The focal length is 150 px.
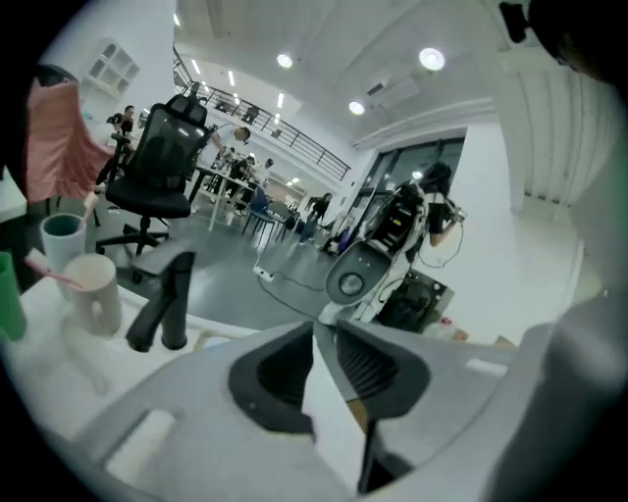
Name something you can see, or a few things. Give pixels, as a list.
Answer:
- pink toothbrush [37, 265]

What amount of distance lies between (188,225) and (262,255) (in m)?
1.052

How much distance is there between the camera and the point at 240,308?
3.020 ft

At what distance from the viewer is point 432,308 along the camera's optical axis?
1.359 metres

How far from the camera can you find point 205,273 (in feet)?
3.294

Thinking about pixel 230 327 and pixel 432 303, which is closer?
pixel 230 327

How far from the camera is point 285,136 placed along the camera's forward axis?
482.1 cm

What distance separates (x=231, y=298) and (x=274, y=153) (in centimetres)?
556.8

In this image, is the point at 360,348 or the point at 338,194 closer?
the point at 360,348

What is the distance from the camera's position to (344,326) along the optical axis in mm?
95

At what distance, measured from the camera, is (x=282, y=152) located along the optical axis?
15.760 feet

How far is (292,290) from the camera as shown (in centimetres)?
154.1

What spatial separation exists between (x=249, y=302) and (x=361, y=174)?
18.187 ft

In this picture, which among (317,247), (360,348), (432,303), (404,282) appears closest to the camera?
(360,348)

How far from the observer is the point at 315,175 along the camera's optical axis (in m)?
5.529

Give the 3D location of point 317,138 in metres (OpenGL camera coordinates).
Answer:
(-0.177, 4.421, -5.188)

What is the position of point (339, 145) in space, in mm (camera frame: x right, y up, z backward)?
(729, 4350, -5530)

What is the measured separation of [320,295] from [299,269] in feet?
2.063
